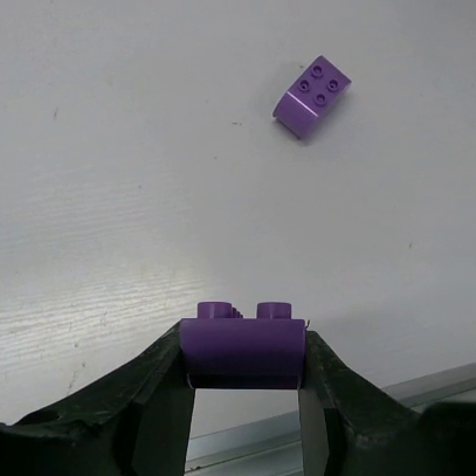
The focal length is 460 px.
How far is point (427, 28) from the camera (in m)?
0.409
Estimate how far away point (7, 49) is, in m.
0.356
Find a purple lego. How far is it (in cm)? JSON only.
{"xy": [318, 88], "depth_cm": 34.9}
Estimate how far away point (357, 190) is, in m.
0.385
